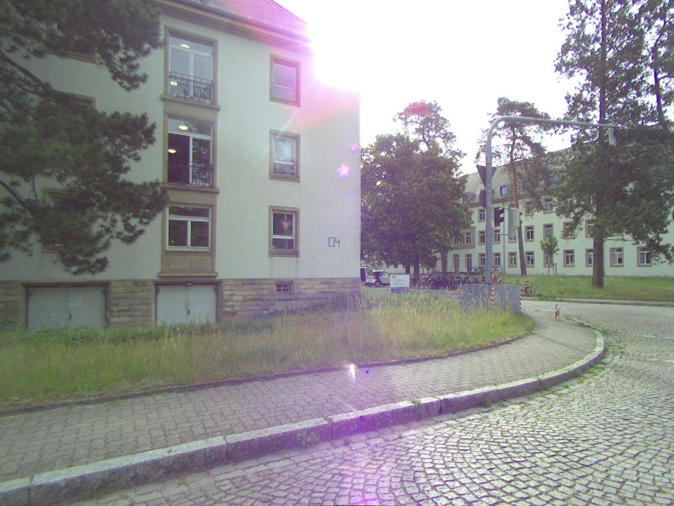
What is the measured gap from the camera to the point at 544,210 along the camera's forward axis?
55.7 meters

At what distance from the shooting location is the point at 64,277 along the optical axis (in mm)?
15745

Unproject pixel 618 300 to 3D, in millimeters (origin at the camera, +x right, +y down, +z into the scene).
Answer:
(13438, 2177, 19185)

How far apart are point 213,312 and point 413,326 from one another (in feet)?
41.6

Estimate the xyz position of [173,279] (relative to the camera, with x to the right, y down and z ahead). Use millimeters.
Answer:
(-6834, 1078, 17768)

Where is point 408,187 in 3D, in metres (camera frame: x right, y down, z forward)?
(5.73, -5.02, 32.68)

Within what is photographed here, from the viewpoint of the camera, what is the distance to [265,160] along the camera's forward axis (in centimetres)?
1936

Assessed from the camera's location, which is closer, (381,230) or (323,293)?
(323,293)

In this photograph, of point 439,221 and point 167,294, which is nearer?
point 167,294

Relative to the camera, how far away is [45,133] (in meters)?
10.2

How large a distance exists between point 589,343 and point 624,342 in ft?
4.95

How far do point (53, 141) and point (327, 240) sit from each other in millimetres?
13505

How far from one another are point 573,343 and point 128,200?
11.7 m

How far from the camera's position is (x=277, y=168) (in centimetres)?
2289

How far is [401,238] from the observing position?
3295 centimetres

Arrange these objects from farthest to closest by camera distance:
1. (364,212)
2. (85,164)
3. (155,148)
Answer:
(364,212) > (155,148) > (85,164)

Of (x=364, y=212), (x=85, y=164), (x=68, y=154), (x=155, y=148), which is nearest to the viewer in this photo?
(x=68, y=154)

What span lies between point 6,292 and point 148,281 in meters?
4.43

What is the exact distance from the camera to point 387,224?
105ft

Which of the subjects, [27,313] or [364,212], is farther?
[364,212]

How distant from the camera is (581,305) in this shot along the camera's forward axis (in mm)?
16472

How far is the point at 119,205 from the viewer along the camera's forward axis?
36.4 feet

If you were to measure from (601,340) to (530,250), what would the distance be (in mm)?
53187
